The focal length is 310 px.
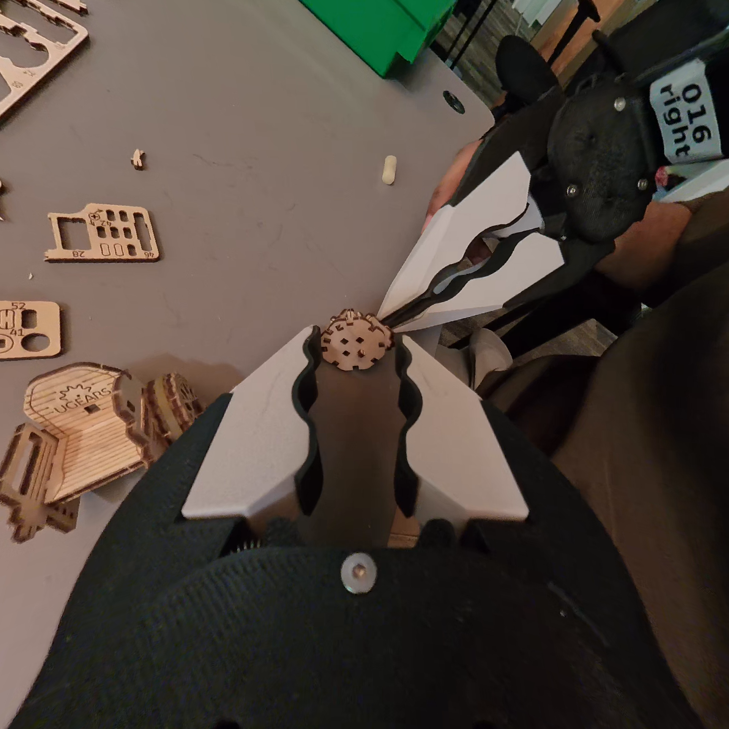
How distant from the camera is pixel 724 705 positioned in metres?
0.123

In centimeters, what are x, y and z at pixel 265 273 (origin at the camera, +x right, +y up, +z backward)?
(-5.4, 4.9, -16.7)

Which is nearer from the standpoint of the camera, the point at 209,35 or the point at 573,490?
the point at 573,490

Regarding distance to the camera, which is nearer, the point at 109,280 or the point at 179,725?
the point at 179,725

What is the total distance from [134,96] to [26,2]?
0.187 ft

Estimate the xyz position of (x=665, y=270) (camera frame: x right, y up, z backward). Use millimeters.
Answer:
(290, 90, -295)

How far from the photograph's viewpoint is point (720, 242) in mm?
257

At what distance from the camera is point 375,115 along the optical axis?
27.6cm

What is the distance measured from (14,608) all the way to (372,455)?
0.129 m

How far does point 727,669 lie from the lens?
126 millimetres

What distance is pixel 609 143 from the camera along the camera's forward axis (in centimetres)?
14.9

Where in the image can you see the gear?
(357, 341)

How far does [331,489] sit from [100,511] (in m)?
0.085

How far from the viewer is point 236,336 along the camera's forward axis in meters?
0.147

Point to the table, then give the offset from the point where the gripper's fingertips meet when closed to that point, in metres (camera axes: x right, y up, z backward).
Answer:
[236, 158], offset (-0.077, 0.110, -0.031)

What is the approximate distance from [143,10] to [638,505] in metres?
0.412

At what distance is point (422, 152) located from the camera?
0.294m

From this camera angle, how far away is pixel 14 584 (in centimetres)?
9.0

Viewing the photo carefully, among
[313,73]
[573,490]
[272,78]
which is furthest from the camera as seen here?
[313,73]
